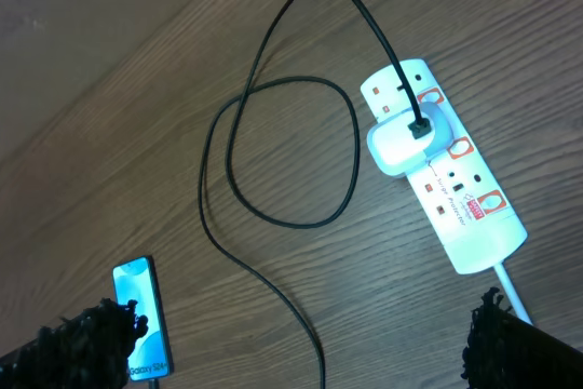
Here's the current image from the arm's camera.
In the left-right direction, how far is the white adapter at pixel [394, 149] from the fingers? In millimeters, please.
Answer:
Right by 76 millimeters
How far do I need to slide sideways to line up with the white socket at pixel [459, 211]? In millimeters, please.
Answer:
Right by 134 millimeters
Could you say whether the phone at pixel [154, 344] or the charger at pixel [286, 224] is closer to the end effector tips?
Answer:
The charger
